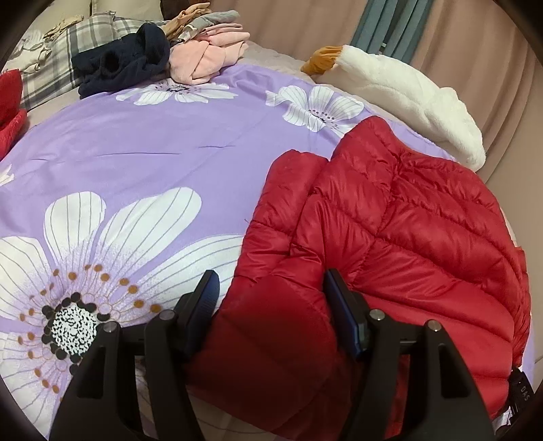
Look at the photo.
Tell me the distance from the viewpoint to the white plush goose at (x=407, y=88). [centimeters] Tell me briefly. It's 36 centimeters away.
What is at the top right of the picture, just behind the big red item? It is a soft white plush item with a mustard-yellow end.
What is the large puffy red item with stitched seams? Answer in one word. Jacket
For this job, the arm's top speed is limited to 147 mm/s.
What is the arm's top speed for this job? 147 mm/s
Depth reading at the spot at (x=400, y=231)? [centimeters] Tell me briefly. Close to 11 centimeters.
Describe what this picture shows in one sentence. A puffy red jacket lies on a purple floral sheet in front of black gripper fingers, with folded cloths and a white plush item behind it.
